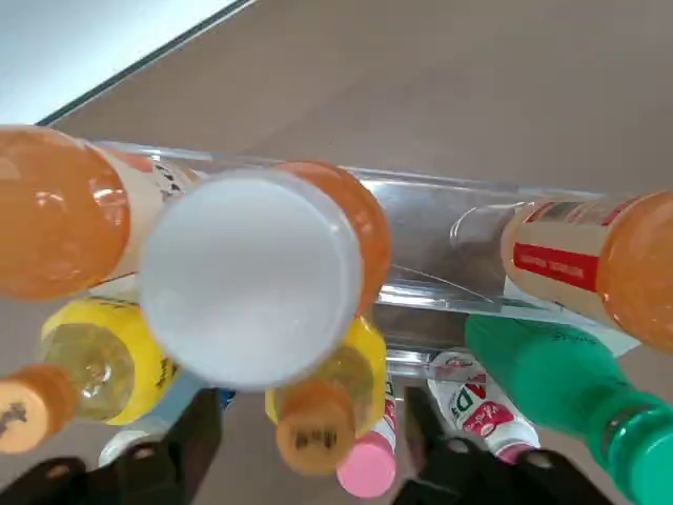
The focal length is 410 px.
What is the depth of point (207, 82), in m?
0.44
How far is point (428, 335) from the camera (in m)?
0.41
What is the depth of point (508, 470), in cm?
10.1
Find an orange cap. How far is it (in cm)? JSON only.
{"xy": [38, 397], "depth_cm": 15.1}
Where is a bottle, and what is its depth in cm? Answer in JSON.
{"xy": [564, 379], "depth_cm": 22.5}
